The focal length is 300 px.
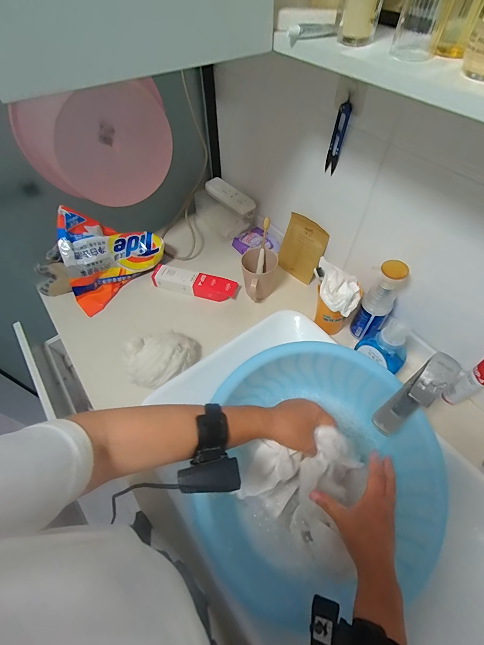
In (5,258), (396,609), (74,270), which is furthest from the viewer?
(5,258)

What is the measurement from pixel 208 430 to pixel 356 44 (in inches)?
18.19

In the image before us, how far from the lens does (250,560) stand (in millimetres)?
453

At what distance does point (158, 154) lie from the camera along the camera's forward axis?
732 mm

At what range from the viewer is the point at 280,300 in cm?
74.9

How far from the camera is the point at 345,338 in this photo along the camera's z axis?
0.679m

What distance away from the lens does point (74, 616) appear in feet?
0.624

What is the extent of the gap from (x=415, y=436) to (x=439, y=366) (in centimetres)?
12.2

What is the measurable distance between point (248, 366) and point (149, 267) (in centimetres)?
43.5

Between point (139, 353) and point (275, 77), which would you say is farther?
point (275, 77)

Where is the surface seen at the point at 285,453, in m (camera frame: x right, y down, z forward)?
(0.062, 0.188, 0.428)

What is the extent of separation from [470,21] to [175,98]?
1.958 ft

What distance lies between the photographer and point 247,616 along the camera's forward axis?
414 millimetres

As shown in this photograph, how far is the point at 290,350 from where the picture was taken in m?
0.492

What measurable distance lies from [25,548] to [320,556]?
0.420 meters

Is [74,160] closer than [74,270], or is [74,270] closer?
[74,160]

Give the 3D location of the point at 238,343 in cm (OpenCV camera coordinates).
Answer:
(-0.7, 4.2, 60.7)

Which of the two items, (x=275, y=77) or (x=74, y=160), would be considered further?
(x=275, y=77)

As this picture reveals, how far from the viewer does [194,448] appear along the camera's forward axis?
0.348 metres

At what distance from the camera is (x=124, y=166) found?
679mm

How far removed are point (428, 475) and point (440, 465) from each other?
24 mm

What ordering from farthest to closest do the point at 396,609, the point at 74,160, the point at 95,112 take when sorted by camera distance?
1. the point at 74,160
2. the point at 95,112
3. the point at 396,609

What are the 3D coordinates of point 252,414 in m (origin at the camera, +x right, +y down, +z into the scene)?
(0.013, 0.116, 0.377)
